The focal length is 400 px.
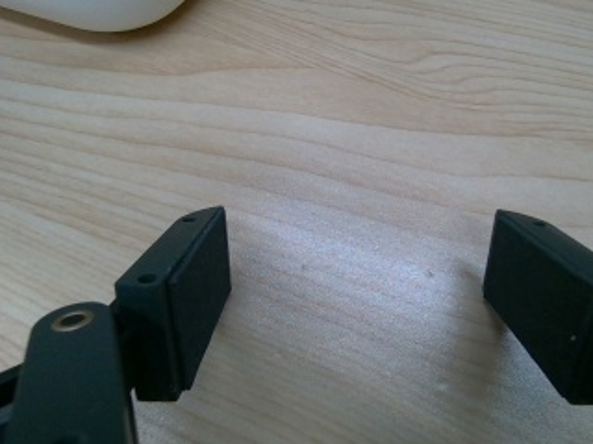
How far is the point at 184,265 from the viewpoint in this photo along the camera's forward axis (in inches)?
2.74

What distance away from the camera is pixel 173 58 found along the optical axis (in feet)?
0.526

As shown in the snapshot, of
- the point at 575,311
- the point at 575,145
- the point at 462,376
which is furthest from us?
the point at 575,145

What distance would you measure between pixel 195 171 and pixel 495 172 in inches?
3.84

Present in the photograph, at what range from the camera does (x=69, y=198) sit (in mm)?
131

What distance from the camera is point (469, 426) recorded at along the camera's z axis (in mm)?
97

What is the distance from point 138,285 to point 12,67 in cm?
14.4

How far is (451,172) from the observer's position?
128 millimetres

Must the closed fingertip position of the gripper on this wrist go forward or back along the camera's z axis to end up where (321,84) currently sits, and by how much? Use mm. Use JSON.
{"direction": "forward", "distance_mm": 39}

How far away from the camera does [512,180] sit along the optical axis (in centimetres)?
12.5

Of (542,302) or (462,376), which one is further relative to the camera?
(462,376)

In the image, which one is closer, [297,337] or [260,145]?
[297,337]

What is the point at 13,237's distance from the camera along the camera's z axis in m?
0.126

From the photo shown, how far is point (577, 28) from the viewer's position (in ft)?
0.517

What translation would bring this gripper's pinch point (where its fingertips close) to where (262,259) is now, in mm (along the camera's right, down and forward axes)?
(-27, 5, 8)

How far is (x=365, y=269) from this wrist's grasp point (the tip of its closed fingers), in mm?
10

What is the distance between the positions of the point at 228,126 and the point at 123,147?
35 millimetres

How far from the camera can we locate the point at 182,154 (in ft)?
0.447

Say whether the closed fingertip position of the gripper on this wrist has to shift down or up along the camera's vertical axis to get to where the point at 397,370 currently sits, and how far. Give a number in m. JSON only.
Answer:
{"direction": "down", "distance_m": 0.033}

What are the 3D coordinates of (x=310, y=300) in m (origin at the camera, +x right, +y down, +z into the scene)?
(0.004, 0.022, 0.114)

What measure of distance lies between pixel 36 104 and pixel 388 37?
0.134 m

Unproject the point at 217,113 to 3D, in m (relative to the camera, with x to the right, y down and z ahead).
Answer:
(-0.028, -0.039, 0.145)

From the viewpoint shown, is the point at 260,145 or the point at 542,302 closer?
the point at 542,302

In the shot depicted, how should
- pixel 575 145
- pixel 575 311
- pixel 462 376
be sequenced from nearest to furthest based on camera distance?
1. pixel 575 311
2. pixel 462 376
3. pixel 575 145

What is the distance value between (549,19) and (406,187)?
11.0 cm

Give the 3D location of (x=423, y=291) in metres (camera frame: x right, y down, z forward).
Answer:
(0.036, 0.020, 0.113)

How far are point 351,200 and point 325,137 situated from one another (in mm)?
26
